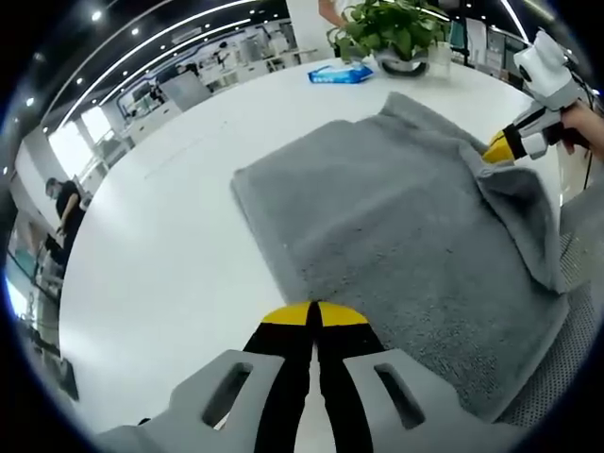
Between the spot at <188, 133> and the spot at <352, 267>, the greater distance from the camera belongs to the spot at <188, 133>.
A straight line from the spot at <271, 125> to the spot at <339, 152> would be 18 centimetres long.
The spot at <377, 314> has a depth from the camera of 11 centimetres.
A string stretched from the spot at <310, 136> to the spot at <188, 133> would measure 42 centimetres.
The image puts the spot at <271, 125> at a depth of 32 centimetres.
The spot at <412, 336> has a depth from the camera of 9 centimetres.
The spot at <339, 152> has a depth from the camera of 20 centimetres.
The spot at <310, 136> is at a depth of 23 centimetres.
